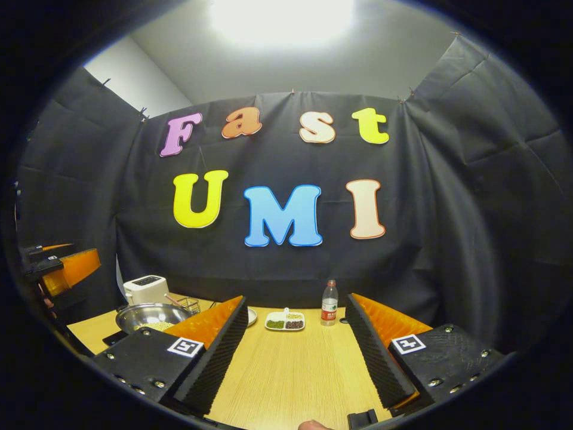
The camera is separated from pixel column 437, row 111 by 61 cm.
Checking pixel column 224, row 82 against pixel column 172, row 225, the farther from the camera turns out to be pixel column 224, row 82.
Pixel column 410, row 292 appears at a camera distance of 70 cm.
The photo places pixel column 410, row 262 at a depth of 74 cm.
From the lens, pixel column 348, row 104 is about 90 cm away.
